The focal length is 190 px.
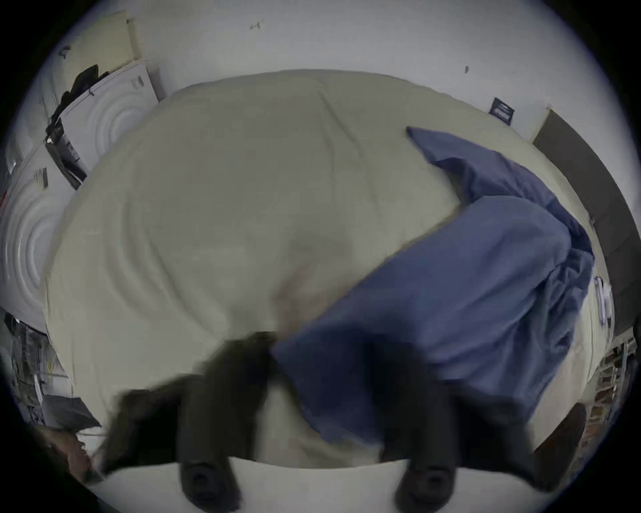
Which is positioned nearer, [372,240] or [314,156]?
[372,240]

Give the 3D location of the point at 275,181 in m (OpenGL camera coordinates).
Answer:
(-0.041, 0.070, -0.162)

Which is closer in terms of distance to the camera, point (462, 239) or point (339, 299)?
point (339, 299)

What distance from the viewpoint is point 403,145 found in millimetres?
198

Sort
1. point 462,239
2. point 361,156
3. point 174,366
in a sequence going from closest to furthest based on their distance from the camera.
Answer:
point 174,366 < point 462,239 < point 361,156

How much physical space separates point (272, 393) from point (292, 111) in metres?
0.357

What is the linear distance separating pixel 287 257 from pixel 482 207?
212mm

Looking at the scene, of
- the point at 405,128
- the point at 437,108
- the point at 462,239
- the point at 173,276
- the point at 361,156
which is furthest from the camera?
the point at 437,108

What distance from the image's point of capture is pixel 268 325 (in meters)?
0.111

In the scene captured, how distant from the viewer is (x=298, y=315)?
0.373 ft

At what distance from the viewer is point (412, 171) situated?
17.4 cm

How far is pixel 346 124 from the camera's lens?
21.6 cm

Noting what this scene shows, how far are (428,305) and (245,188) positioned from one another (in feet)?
0.626

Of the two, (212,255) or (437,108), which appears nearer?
(212,255)

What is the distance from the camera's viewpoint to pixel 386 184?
162 mm

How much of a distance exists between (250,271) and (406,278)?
12.0 centimetres

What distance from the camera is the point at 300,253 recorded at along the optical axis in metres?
0.131

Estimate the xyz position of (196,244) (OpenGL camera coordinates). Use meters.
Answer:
(-0.103, 0.010, -0.134)

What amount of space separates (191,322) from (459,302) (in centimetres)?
22.2

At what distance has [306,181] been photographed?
161 millimetres

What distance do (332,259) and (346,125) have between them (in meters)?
0.200

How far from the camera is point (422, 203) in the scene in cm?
15.4

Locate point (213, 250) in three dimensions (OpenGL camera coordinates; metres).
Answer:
(-0.083, 0.005, -0.132)
